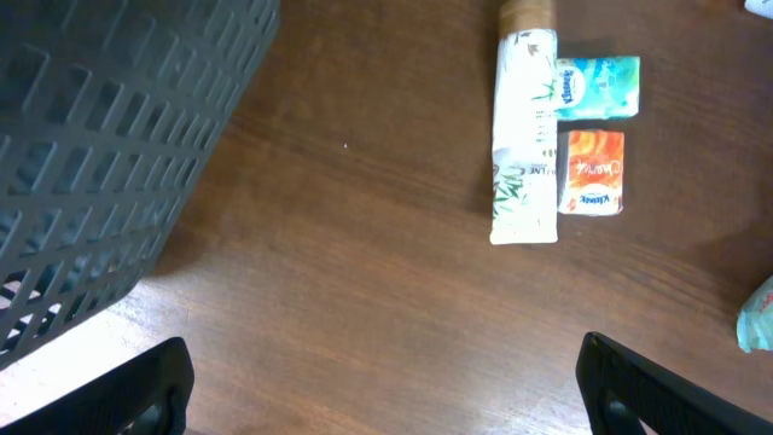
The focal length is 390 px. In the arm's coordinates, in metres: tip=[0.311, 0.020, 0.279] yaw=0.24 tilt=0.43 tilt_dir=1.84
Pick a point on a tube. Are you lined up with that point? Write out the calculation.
Tube: pixel (524, 109)
Spot straight below the gripper: (391, 245)
Offset right in the image ≈ 0.113 m
Offset up in the image ≈ 0.122 m
Image right, in the arm's axes = (cos(yaw), sin(yaw)) = (cos(0.24), sin(0.24)) = (0.971, 0.238)
Image up, in the arm's axes = (-sin(yaw), cos(yaw)) = (-0.238, 0.971)
Move = offset right · image right + offset up · image up = 0.113 · (0.971, 0.238) + 0.122 · (-0.238, 0.971) = (0.081, 0.145) m
Goal = tip + move = (0.311, 0.020) + (0.081, 0.145) = (0.392, 0.165) m
Distance to move = √(0.081² + 0.145²) = 0.166 m
Lined up (within 0.02 m)? 0.166 ≥ 0.02, so no
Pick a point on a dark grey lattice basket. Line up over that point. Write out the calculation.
Dark grey lattice basket: pixel (127, 71)
Spot straight below the gripper: (391, 245)
Offset right in the image ≈ -0.135 m
Offset up in the image ≈ 0.105 m
Image right, in the arm's axes = (cos(yaw), sin(yaw)) = (cos(0.24), sin(0.24)) = (0.971, 0.238)
Image up, in the arm's axes = (-sin(yaw), cos(yaw)) = (-0.238, 0.971)
Move = offset right · image right + offset up · image up = -0.135 · (0.971, 0.238) + 0.105 · (-0.238, 0.971) = (-0.156, 0.070) m
Goal = tip + move = (0.311, 0.020) + (-0.156, 0.070) = (0.155, 0.090) m
Distance to move = √((-0.156)² + 0.070²) = 0.171 m
Lined up before moving (within 0.02 m)? 0.171 ≥ 0.02, so no
